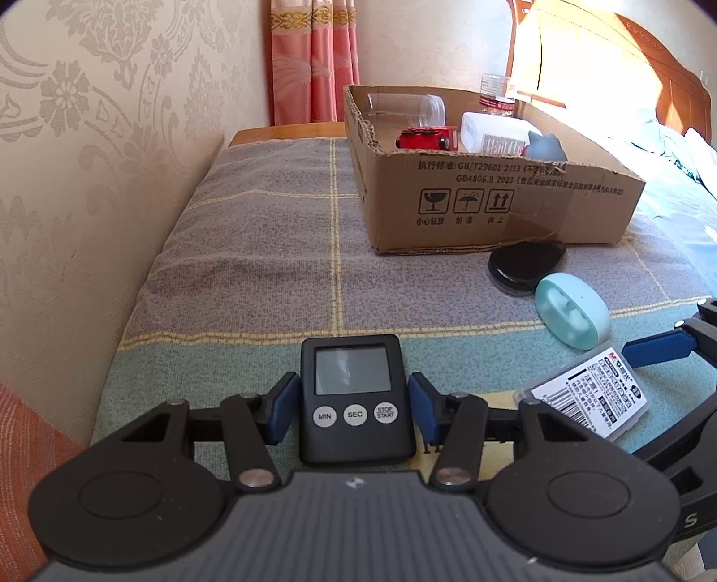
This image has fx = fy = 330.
Need to know if the spot at (364,422) is further from the camera than the spot at (251,342). (Y/N) N
Which one's further back, the spot at (408,267) or the spot at (294,189)? Reply in plain English. The more distant is the spot at (294,189).
What is the depth value of the spot at (220,315)? Reply in plain English. Roughly 19.1 centimeters from the viewpoint.
Tell me if the spot at (496,177) is nearer to the camera than 29 centimeters. (Y/N) Y
Find the depth of the spot at (227,364). Reply in plain English. Depth: 17.1 centimeters.
How long would a straight line from the spot at (408,267) to the spot at (220,315) be? Reply in plain English. I'd say 12.4 centimeters.
